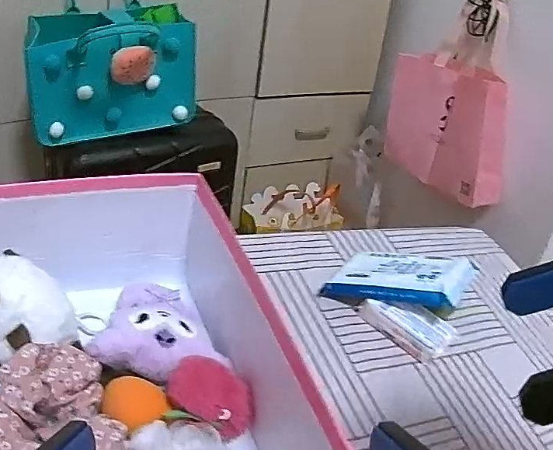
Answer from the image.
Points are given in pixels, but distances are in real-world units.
Distance of point (212,55) relative to point (179,20)? -> Around 21.2 cm.
Please determine how far apart point (474,402) and point (263,41) are. -> approx 102.1 cm
Tell me the distance between the camera and point (254,249). -> Close to 57.7 cm.
How far from the camera would you say point (176,381) is? -> Somewhere near 35.6 cm.
Is point (212,55) or is point (474,402) the farther one from the camera? -> The farther one is point (212,55).
point (179,20) or point (263,41) nearer to camera -> Going with point (179,20).
How far from the camera would you say point (39,170) is? -> 116.9 cm, roughly.
